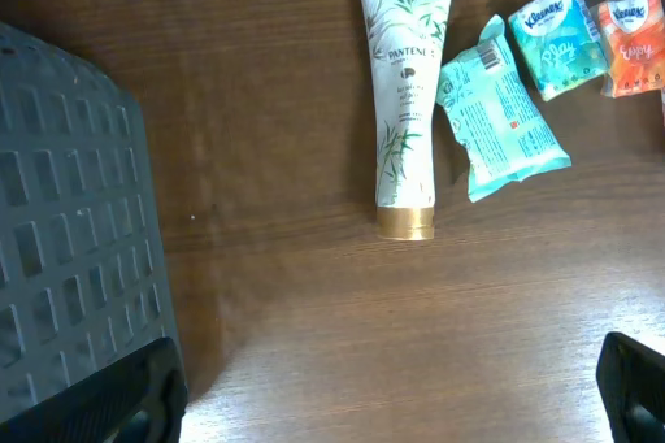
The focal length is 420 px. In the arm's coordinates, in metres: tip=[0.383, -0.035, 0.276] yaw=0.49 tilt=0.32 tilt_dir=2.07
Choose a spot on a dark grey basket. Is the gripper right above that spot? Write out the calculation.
Dark grey basket: pixel (73, 289)
Spot straight below the gripper: (393, 213)
Gap right in the picture ~ -0.185 m
Gap up in the picture ~ -0.033 m
Picture right, in the arm's axes = (cos(yaw), sin(yaw)) = (cos(0.49), sin(0.49)) = (0.882, 0.471)
Picture up, in the arm's axes = (-sin(yaw), cos(yaw)) = (-0.471, 0.882)
Move = gap right * picture right + gap up * picture up = -0.185 * (0.882, 0.471) + (-0.033) * (-0.471, 0.882) = (-0.148, -0.116) m
New position = tip + move = (0.383, -0.035) + (-0.148, -0.116) = (0.235, -0.151) m
Distance to move = sqrt((-0.148)**2 + (-0.116)**2) = 0.188 m
Lined up (within 0.02 m)? 0.188 >= 0.02, so no
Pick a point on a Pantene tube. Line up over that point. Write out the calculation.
Pantene tube: pixel (405, 0)
Spot straight below the gripper: (393, 213)
Gap right in the picture ~ 0.009 m
Gap up in the picture ~ 0.165 m
Picture right, in the arm's axes = (cos(yaw), sin(yaw)) = (cos(0.49), sin(0.49)) = (0.882, 0.471)
Picture up, in the arm's axes = (-sin(yaw), cos(yaw)) = (-0.471, 0.882)
Move = gap right * picture right + gap up * picture up = 0.009 * (0.882, 0.471) + 0.165 * (-0.471, 0.882) = (-0.070, 0.150) m
New position = tip + move = (0.383, -0.035) + (-0.070, 0.150) = (0.313, 0.115) m
Distance to move = sqrt((-0.070)**2 + 0.150**2) = 0.166 m
Lined up before moving (within 0.02 m)? 0.166 >= 0.02, so no
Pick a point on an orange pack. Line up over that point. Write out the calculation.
Orange pack: pixel (630, 14)
Spot straight below the gripper: (393, 213)
Gap right in the picture ~ 0.185 m
Gap up in the picture ~ 0.156 m
Picture right, in the arm's axes = (cos(yaw), sin(yaw)) = (cos(0.49), sin(0.49)) = (0.882, 0.471)
Picture up, in the arm's axes = (-sin(yaw), cos(yaw)) = (-0.471, 0.882)
Move = gap right * picture right + gap up * picture up = 0.185 * (0.882, 0.471) + 0.156 * (-0.471, 0.882) = (0.090, 0.225) m
New position = tip + move = (0.383, -0.035) + (0.090, 0.225) = (0.473, 0.190) m
Distance to move = sqrt(0.090**2 + 0.225**2) = 0.242 m
Lined up before moving (within 0.02 m)? 0.242 >= 0.02, so no
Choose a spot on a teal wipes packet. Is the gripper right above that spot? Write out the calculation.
Teal wipes packet: pixel (503, 133)
Spot straight below the gripper: (393, 213)
Gap right in the picture ~ 0.086 m
Gap up in the picture ~ 0.063 m
Picture right, in the arm's axes = (cos(yaw), sin(yaw)) = (cos(0.49), sin(0.49)) = (0.882, 0.471)
Picture up, in the arm's axes = (-sin(yaw), cos(yaw)) = (-0.471, 0.882)
Move = gap right * picture right + gap up * picture up = 0.086 * (0.882, 0.471) + 0.063 * (-0.471, 0.882) = (0.046, 0.096) m
New position = tip + move = (0.383, -0.035) + (0.046, 0.096) = (0.429, 0.061) m
Distance to move = sqrt(0.046**2 + 0.096**2) = 0.106 m
Lined up (within 0.02 m)? 0.106 >= 0.02, so no
